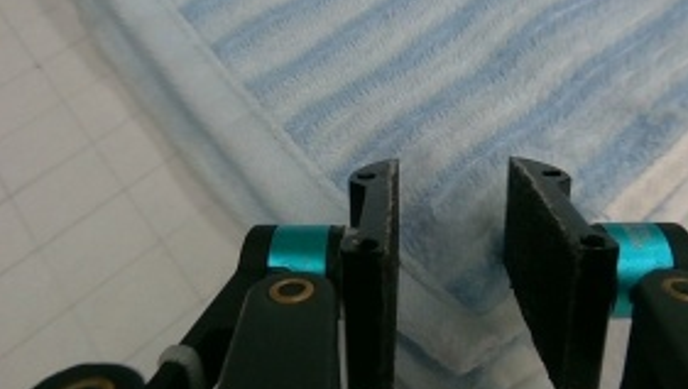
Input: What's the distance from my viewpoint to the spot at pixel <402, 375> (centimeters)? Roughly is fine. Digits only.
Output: 11
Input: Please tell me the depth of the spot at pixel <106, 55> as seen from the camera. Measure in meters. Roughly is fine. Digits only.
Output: 0.17
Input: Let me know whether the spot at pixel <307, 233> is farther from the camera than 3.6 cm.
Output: Yes
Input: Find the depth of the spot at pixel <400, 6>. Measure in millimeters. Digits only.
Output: 157
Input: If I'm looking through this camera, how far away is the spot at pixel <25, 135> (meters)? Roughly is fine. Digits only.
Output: 0.15
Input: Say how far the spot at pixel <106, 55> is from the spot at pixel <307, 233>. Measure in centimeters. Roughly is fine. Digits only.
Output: 11
